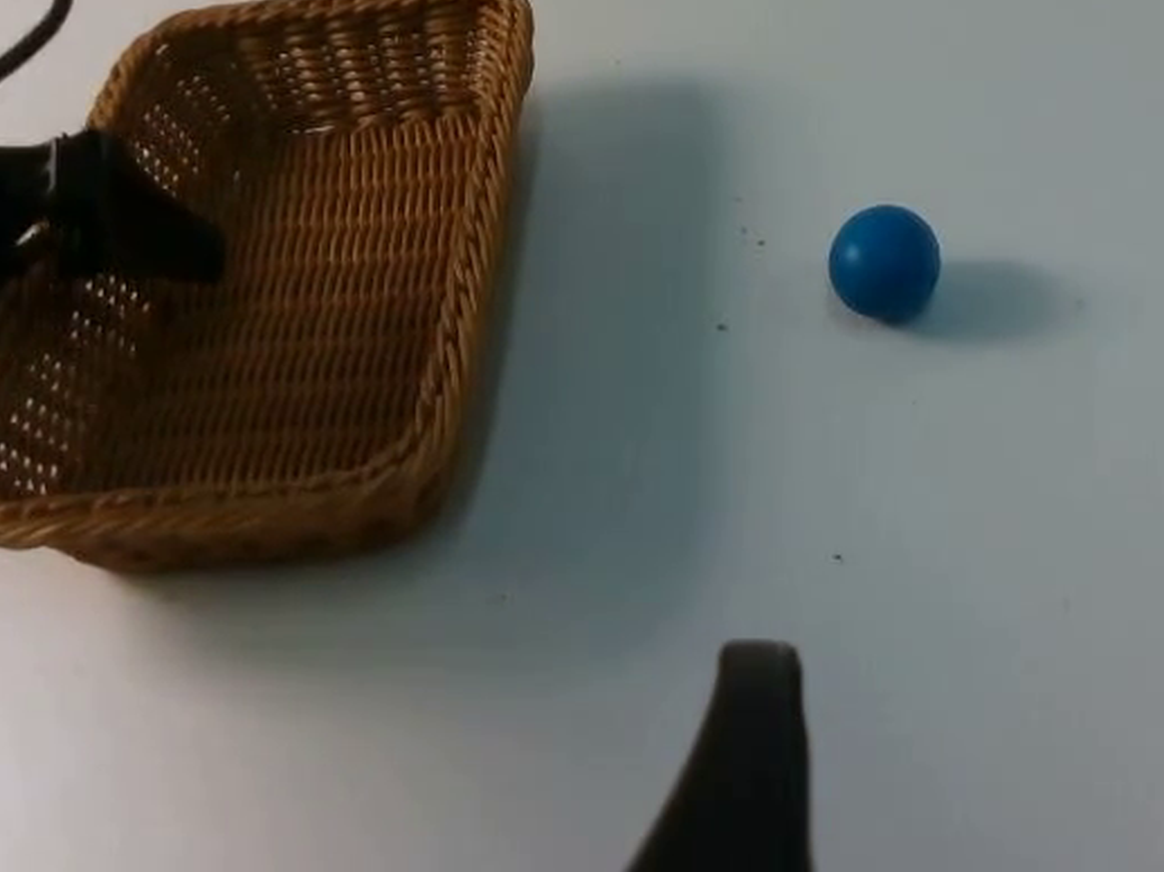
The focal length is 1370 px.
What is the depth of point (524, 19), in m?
0.602
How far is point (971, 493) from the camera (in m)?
0.476
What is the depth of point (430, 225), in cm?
60.8
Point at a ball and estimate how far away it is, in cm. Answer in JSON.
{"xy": [884, 261], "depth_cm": 50.9}
